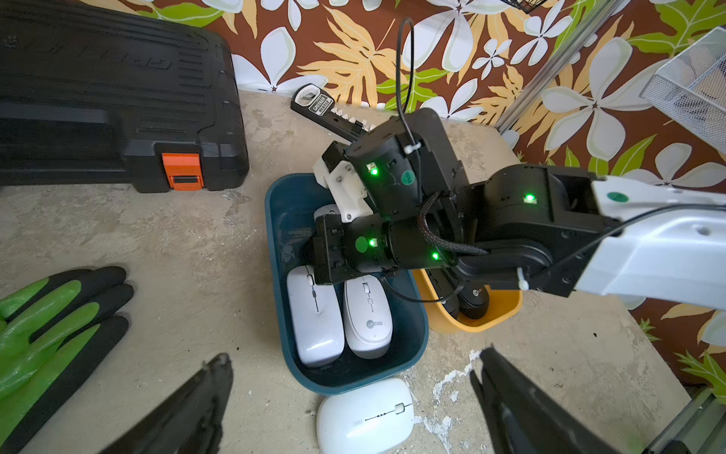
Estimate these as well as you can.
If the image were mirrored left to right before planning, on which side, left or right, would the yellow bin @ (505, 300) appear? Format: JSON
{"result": "left"}
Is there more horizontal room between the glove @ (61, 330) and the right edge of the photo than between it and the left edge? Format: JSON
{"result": "yes"}
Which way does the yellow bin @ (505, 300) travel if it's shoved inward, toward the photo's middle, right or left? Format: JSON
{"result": "left"}
